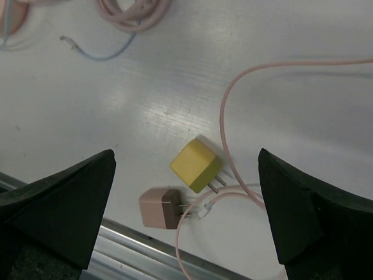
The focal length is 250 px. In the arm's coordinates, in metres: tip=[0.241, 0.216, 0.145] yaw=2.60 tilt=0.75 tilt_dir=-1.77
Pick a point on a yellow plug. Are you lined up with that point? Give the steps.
Yellow plug: pixel (195, 163)
Where the gripper would land if lowered straight down: (227, 120)
Offset right in the picture ≈ -0.028 m
Offset up in the picture ≈ -0.044 m
Picture right, in the arm's axes = (cos(yaw), sin(yaw)) = (cos(2.60), sin(2.60)) = (-0.857, 0.516)
Picture up, in the arm's axes = (-sin(yaw), cos(yaw)) = (-0.516, -0.857)
Move = offset right * picture right + offset up * picture up = -0.028 * (-0.857, 0.516) + (-0.044) * (-0.516, -0.857) = (0.047, 0.023) m
New position = tip + move = (0.241, 0.216) + (0.047, 0.023) = (0.288, 0.239) m
Distance to move = sqrt(0.047^2 + 0.023^2) = 0.052 m
Lined up (within 0.02 m)? 0.052 >= 0.02, so no
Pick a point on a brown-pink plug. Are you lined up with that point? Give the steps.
Brown-pink plug: pixel (160, 207)
Where the gripper would land if lowered straight down: (227, 120)
Offset right in the picture ≈ -0.071 m
Offset up in the picture ≈ -0.102 m
Picture right, in the arm's axes = (cos(yaw), sin(yaw)) = (cos(2.60), sin(2.60)) = (-0.857, 0.516)
Picture up, in the arm's axes = (-sin(yaw), cos(yaw)) = (-0.516, -0.857)
Move = offset right * picture right + offset up * picture up = -0.071 * (-0.857, 0.516) + (-0.102) * (-0.516, -0.857) = (0.113, 0.051) m
New position = tip + move = (0.241, 0.216) + (0.113, 0.051) = (0.354, 0.267) m
Distance to move = sqrt(0.113^2 + 0.051^2) = 0.124 m
Lined up (within 0.02 m)? 0.124 >= 0.02, so no
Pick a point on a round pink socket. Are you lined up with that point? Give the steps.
Round pink socket: pixel (0, 4)
Where the gripper would land if lowered straight down: (227, 120)
Offset right in the picture ≈ -0.267 m
Offset up in the picture ≈ 0.132 m
Picture right, in the arm's axes = (cos(yaw), sin(yaw)) = (cos(2.60), sin(2.60)) = (-0.857, 0.516)
Picture up, in the arm's axes = (-sin(yaw), cos(yaw)) = (-0.516, -0.857)
Move = offset right * picture right + offset up * picture up = -0.267 * (-0.857, 0.516) + 0.132 * (-0.516, -0.857) = (0.161, -0.251) m
New position = tip + move = (0.241, 0.216) + (0.161, -0.251) = (0.402, -0.035) m
Distance to move = sqrt(0.161^2 + (-0.251)^2) = 0.298 m
Lined up (within 0.02 m)? 0.298 >= 0.02, so no
